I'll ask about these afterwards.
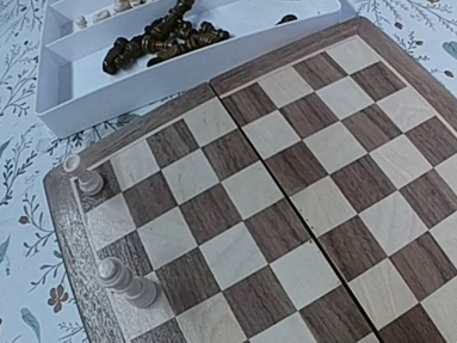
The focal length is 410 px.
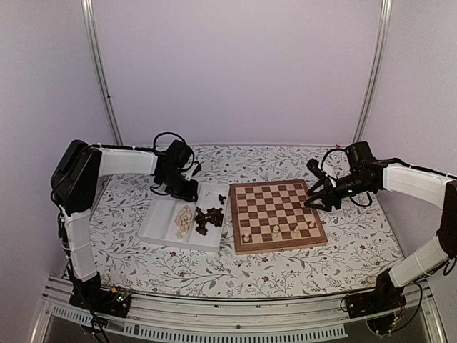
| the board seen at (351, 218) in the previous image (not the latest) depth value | 221 mm |
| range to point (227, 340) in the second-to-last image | 200 mm |
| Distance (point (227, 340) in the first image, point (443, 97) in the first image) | 213 mm |
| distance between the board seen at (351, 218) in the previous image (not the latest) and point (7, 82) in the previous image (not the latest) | 385 mm |
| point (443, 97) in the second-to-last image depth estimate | 254 mm |
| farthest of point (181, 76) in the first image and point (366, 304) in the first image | point (181, 76) in the first image |
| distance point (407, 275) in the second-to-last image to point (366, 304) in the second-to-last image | 28 mm |
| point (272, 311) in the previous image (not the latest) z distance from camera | 203 mm |
